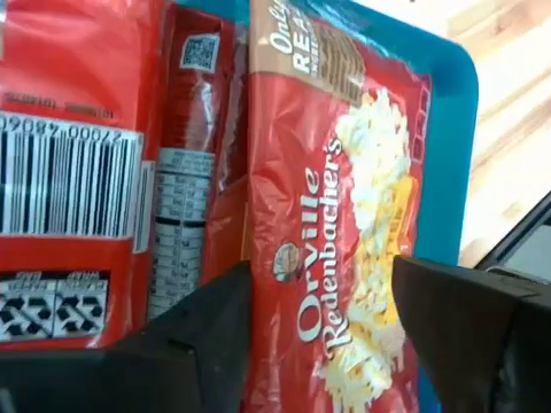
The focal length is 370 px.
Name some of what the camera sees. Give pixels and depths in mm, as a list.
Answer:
- popcorn bag (338, 218): 110 mm

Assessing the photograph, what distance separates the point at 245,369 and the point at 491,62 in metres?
0.30

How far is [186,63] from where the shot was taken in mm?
110

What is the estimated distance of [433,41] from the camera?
0.15 m

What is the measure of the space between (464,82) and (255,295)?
142 mm

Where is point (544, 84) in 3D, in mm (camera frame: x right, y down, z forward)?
(238, -108, 317)

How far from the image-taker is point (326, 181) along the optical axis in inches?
4.16

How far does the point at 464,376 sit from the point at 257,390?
48 millimetres

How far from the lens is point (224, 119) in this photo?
0.11m

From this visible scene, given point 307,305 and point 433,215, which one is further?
point 433,215

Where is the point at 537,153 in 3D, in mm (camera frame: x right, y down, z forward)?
(236, -48, 323)

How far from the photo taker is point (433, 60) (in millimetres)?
165

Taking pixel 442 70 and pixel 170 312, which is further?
pixel 442 70

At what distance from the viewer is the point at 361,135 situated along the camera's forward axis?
0.12 meters

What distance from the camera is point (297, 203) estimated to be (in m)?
0.10

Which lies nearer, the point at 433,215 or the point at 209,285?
the point at 209,285

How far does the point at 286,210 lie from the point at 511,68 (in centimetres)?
29.5

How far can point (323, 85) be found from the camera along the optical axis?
0.341 feet
